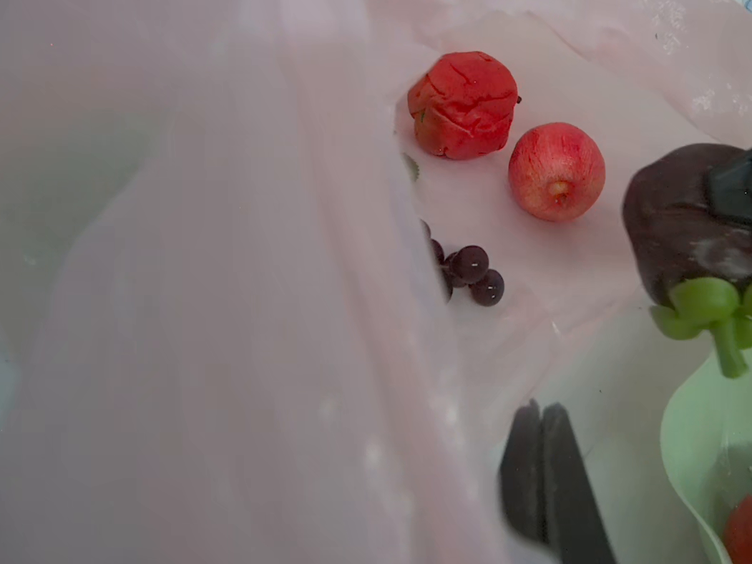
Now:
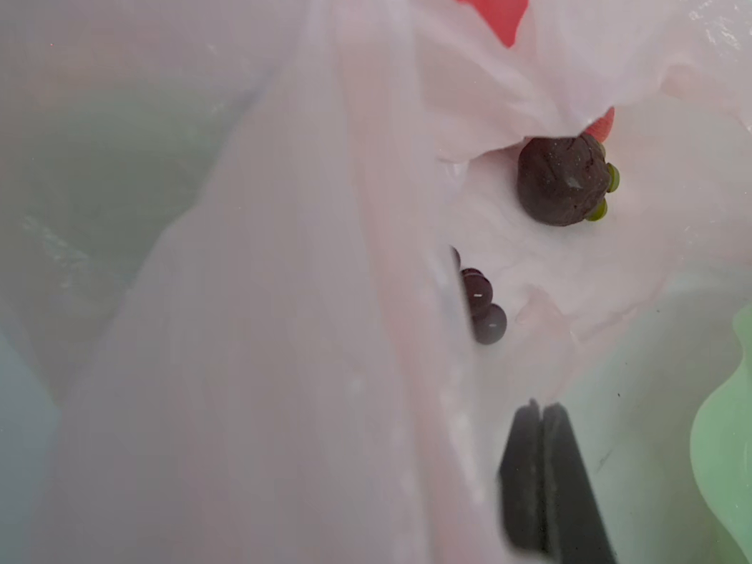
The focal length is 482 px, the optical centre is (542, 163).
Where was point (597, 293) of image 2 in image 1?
[577, 292]
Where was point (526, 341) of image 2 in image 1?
[510, 338]
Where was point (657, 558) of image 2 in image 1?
[638, 548]
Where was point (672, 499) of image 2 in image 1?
[654, 490]
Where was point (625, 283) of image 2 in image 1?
[606, 281]
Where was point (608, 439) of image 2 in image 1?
[589, 434]
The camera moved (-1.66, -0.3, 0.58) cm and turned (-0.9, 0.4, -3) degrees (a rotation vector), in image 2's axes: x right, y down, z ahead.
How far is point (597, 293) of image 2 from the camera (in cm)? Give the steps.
Same point in image 1: (577, 292)
Lens distortion: small, but non-square pixels can throw off triangulation
Estimated depth ≈ 28.6 cm
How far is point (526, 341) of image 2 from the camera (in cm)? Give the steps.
Same point in image 1: (510, 338)
Lens distortion: small, but non-square pixels can throw off triangulation
Estimated depth ≈ 24.8 cm
